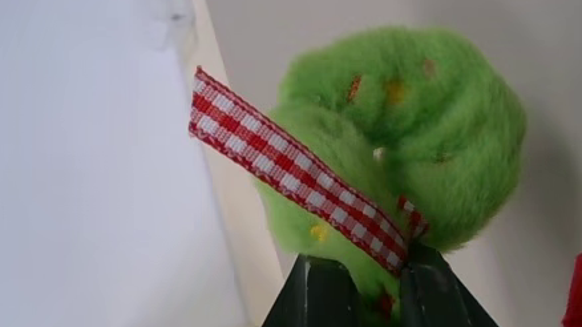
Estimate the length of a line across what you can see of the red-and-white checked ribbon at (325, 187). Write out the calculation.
True span ≈ 4.0 cm
Endpoints: (193, 94), (407, 244)
Span in pixels = √((407 − 193)² + (244 − 94)²) = 261 px
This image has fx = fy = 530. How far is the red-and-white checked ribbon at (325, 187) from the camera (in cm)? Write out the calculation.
Distance from the camera = focal length × true span / span in pixels = 530 × 4.0 / 261 = 8.1 cm
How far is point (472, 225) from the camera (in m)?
0.094
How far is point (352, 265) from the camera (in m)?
0.080
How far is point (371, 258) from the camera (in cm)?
8.0
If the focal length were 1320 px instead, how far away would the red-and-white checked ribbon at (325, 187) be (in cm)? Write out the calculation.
Distance from the camera = focal length × true span / span in pixels = 1320 × 4.0 / 261 = 20.2 cm
